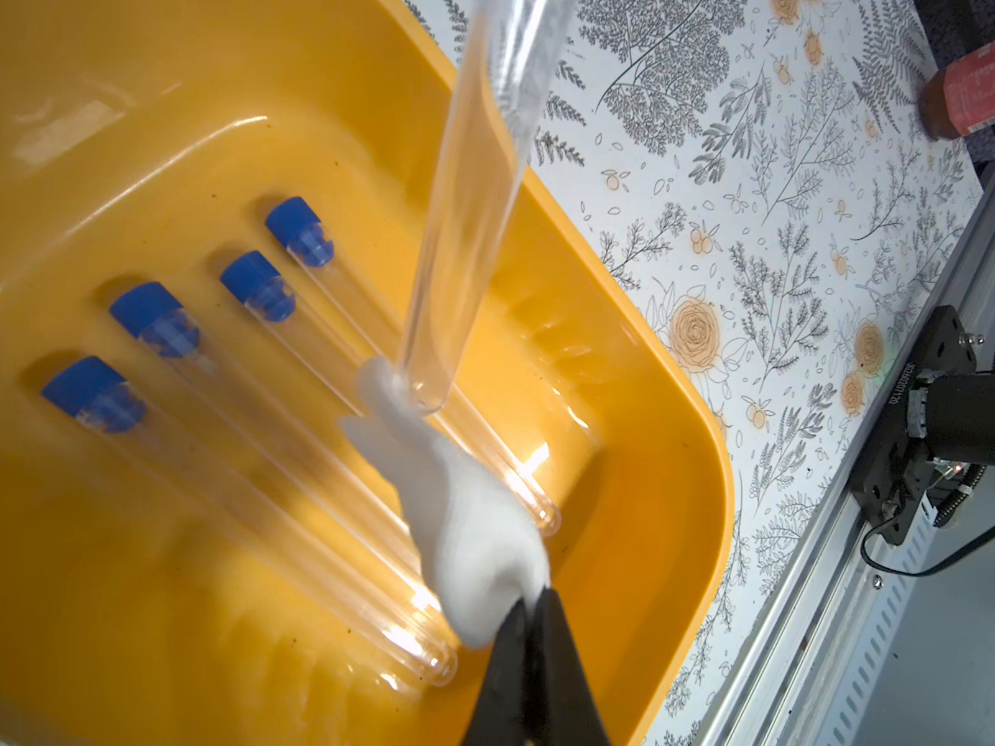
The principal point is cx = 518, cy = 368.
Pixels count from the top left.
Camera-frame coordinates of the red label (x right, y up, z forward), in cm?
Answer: (35.8, 20.3, 32.8)
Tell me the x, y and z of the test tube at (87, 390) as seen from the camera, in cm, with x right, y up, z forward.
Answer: (-12.5, -0.5, 11.9)
